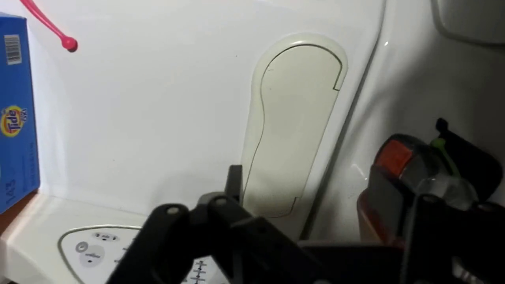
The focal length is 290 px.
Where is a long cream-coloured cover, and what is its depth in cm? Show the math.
Pixel: (293, 122)
Endpoints: (247, 121), (321, 141)
Apparent size = sqrt((321 - 247)^2 + (141 - 121)^2) = 77 px
Actual size: about 12.7 cm
Depth = focal length * actual size / apparent size = 290 * 12.7 / 77 = 47.8 cm
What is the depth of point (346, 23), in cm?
41.6
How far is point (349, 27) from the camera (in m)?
0.418
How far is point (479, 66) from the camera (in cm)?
44.3
